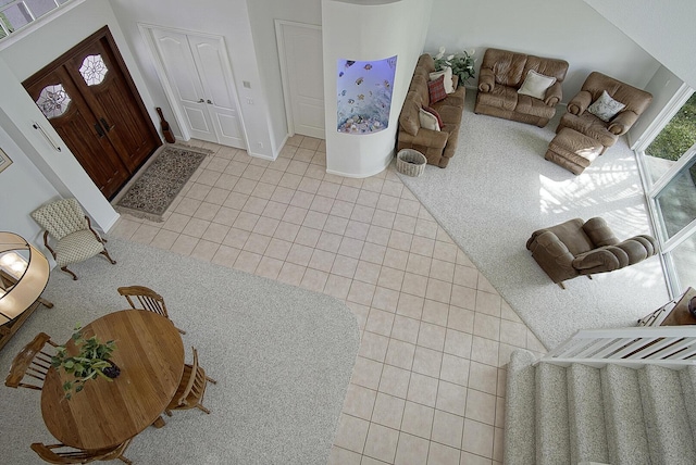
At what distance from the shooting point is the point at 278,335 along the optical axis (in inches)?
181

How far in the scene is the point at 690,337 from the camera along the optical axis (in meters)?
3.02

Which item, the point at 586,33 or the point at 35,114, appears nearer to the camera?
the point at 35,114

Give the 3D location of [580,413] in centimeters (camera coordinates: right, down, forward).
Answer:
(215, 168, 350)

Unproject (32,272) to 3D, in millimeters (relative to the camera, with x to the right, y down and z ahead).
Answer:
(-1715, 215, 2051)

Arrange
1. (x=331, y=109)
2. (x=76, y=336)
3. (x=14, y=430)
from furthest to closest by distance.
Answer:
(x=331, y=109), (x=14, y=430), (x=76, y=336)

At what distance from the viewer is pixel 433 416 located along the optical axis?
4113 mm

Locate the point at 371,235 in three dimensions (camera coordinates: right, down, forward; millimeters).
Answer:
(348, 40, 5625)

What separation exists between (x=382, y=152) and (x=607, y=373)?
4122mm

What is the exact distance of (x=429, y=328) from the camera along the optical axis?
4742mm

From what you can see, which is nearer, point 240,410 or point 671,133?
point 240,410

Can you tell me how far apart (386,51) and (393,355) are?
12.1 feet

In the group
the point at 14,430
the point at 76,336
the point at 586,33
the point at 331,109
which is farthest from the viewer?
the point at 586,33

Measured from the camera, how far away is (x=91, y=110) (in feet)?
17.3

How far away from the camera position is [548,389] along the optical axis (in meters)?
3.90

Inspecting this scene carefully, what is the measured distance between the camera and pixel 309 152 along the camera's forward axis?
6.69 meters

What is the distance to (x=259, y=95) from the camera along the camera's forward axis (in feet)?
18.3

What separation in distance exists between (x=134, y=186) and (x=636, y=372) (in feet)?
22.8

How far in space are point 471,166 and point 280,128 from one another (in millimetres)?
3371

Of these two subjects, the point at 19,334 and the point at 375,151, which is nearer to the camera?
the point at 19,334

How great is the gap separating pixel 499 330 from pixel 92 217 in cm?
564

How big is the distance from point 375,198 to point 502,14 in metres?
4.10

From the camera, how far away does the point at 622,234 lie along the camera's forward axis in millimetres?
5691
